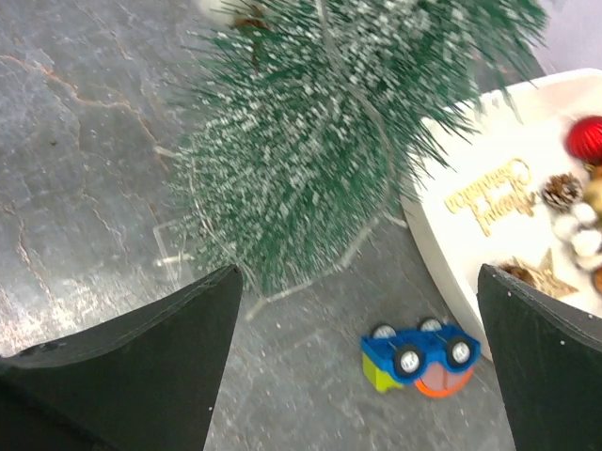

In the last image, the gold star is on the right.
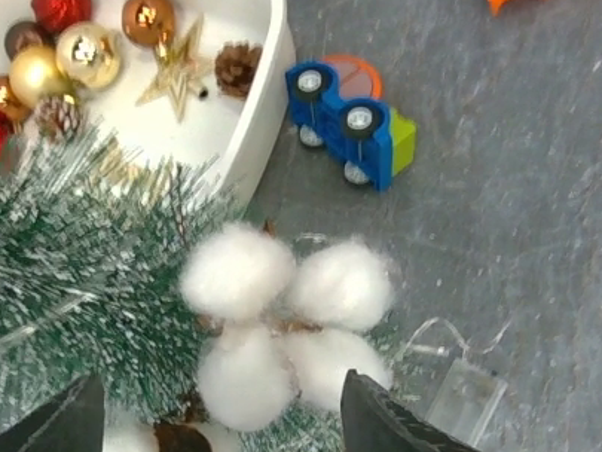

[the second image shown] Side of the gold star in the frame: left.
